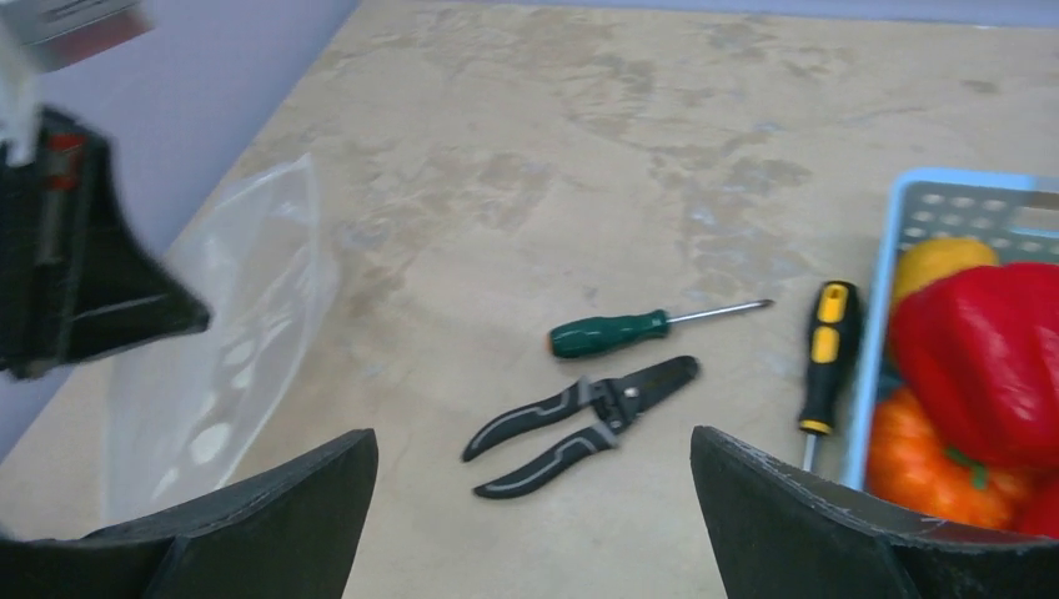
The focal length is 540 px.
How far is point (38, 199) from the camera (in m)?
0.19
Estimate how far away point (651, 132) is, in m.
0.48
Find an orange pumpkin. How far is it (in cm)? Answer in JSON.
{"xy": [924, 477], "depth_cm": 26.4}
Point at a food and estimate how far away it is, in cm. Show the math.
Location: (975, 325)
Endpoints: (974, 268), (974, 458)
Size in the image = 458 − 268 = 190 px
Real size ≈ 8.6 cm
Distance = focal length × real size / size in the image = 540 × 8.6 / 190 = 24.4 cm
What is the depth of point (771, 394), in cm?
35.5
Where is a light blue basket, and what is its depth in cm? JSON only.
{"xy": [950, 202], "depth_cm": 31.1}
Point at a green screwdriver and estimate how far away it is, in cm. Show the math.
Location: (586, 337)
Endpoints: (548, 345), (771, 300)
Size in the image = √((771 − 548)² + (345 − 300)²) = 227 px
Real size ≈ 16.1 cm
Distance = focal length × real size / size in the image = 540 × 16.1 / 227 = 38.3 cm
